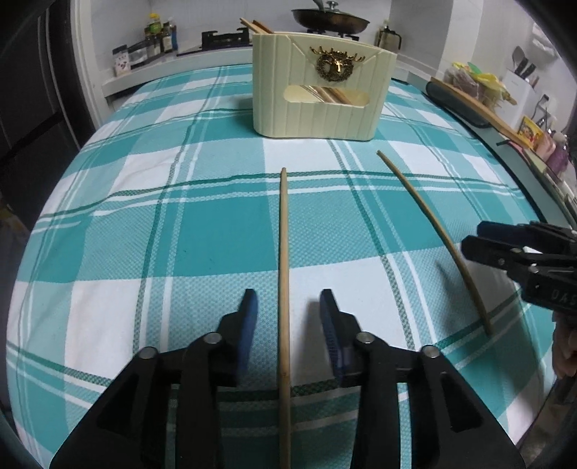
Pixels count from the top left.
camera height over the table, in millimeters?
It's 132 mm up.
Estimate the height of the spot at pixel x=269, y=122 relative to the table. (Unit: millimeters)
It's 19 mm up.
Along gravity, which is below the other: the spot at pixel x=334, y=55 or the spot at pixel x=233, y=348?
It's the spot at pixel x=233, y=348.
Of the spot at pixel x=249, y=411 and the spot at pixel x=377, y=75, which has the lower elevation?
The spot at pixel x=249, y=411 is lower.
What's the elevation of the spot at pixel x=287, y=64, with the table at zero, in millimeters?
It's 90 mm up.
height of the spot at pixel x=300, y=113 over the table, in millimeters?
It's 32 mm up.
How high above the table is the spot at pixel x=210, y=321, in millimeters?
It's 0 mm up.
